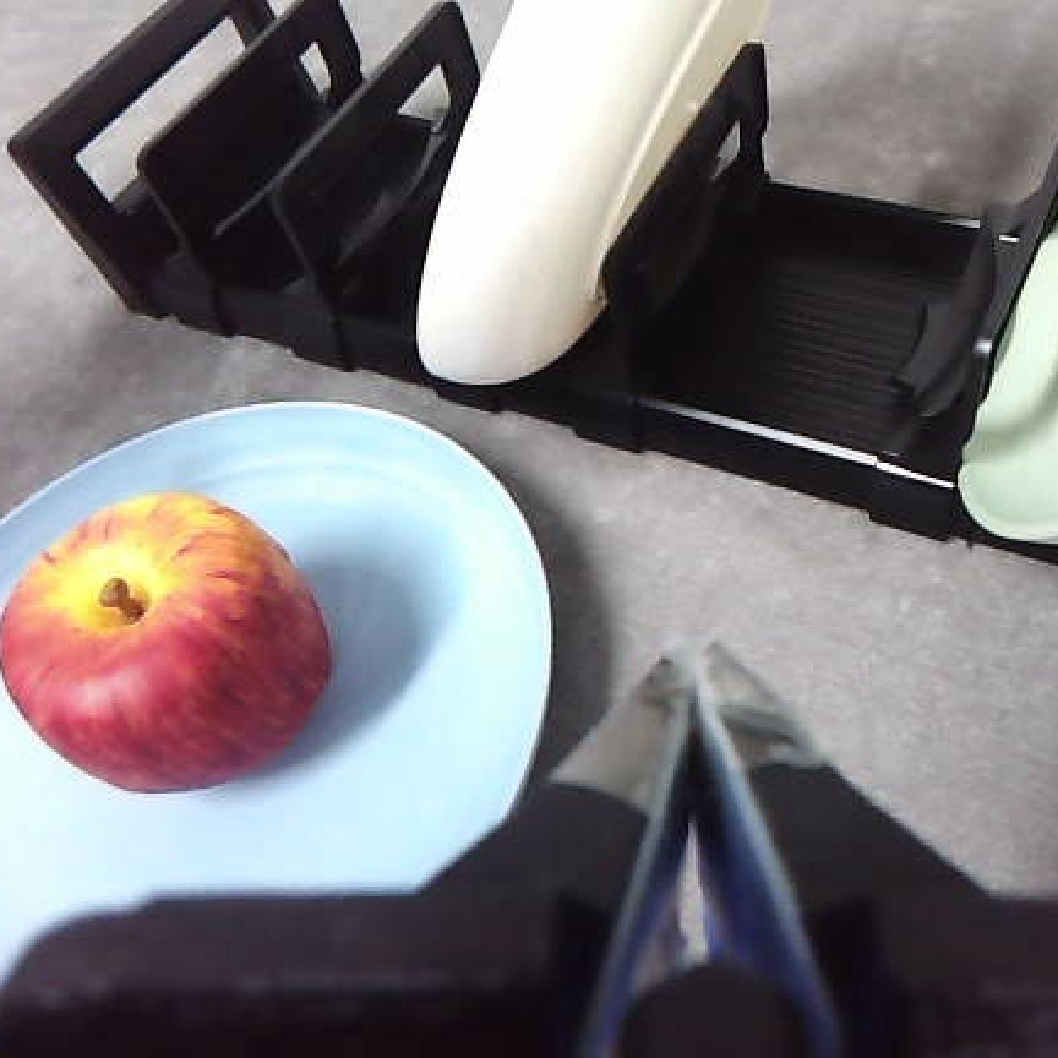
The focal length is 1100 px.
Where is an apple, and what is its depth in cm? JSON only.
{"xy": [165, 640], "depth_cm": 25.4}
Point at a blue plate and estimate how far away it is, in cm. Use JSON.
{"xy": [420, 694], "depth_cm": 30.5}
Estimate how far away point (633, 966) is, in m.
0.09
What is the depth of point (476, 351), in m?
0.27
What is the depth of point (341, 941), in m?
0.06
